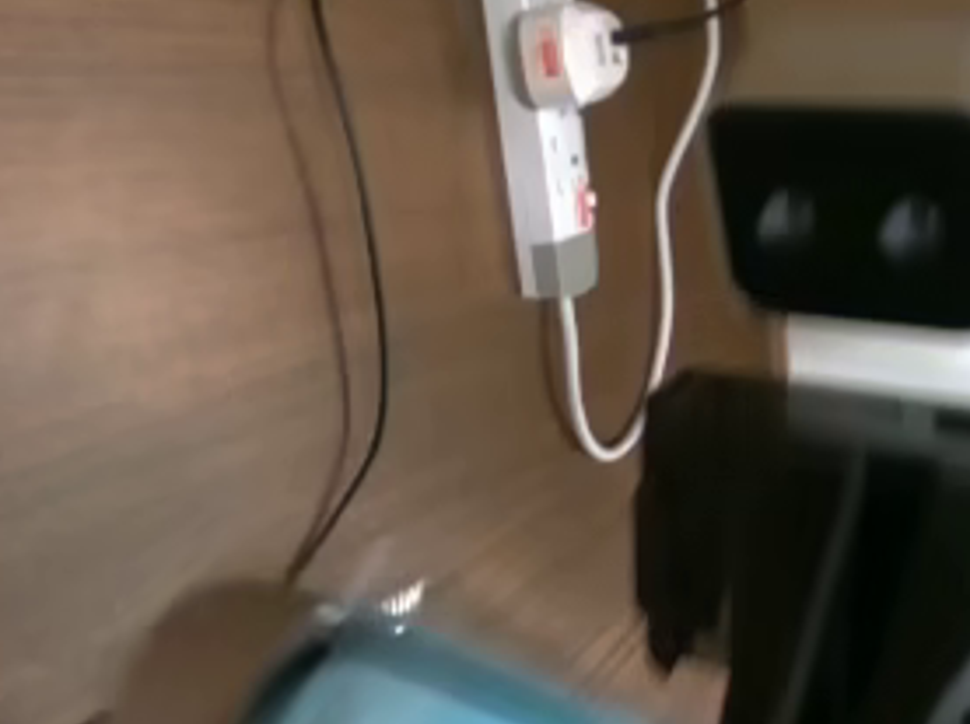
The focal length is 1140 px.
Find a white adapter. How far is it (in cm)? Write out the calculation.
Position in the image: (551, 50)
Edge pixels: (494, 103), (619, 87)
Apparent size = sqrt((619 - 494)**2 + (103 - 87)**2) = 126 px
Real size ~ 6.3 cm
Distance from the camera = focal length * real size / apparent size = 1140 * 6.3 / 126 = 57.0 cm
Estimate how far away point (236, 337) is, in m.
0.41
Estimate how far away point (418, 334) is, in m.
0.51
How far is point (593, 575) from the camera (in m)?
0.67
